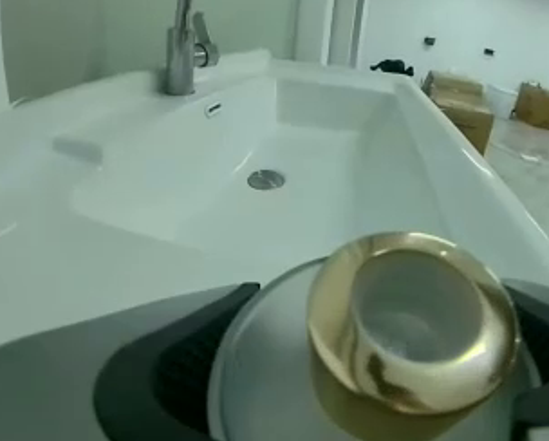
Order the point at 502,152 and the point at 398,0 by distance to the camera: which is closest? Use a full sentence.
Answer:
Measured from the camera, the closer of the point at 502,152 and the point at 398,0 is the point at 502,152.
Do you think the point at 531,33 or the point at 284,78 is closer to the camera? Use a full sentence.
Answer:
Of the point at 284,78 and the point at 531,33, the one nearer the lens is the point at 284,78.
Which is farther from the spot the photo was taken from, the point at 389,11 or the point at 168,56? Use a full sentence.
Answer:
Between the point at 389,11 and the point at 168,56, the more distant from the lens is the point at 389,11.
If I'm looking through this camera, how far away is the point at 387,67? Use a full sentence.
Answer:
The camera is separated from the point at 387,67 by 2.45 meters.
